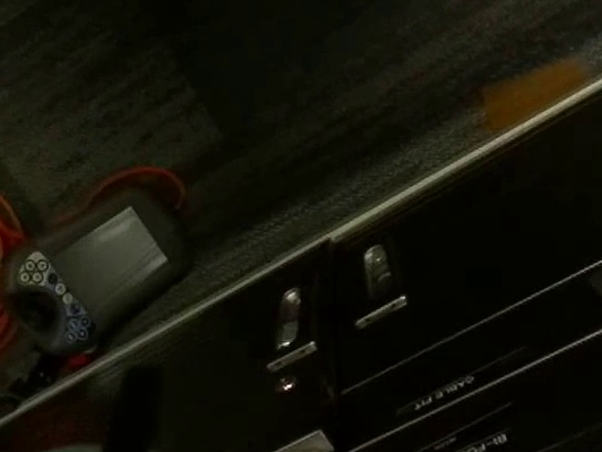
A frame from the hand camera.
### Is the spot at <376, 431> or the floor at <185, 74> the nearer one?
spot at <376, 431>

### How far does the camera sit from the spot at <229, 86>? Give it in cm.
116.7

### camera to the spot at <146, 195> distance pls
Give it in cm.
117.8

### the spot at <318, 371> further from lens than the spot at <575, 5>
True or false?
False

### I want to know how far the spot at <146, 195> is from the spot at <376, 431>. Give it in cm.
71.0

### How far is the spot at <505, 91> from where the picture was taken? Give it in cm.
115.8

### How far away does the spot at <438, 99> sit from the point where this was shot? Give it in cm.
116.3

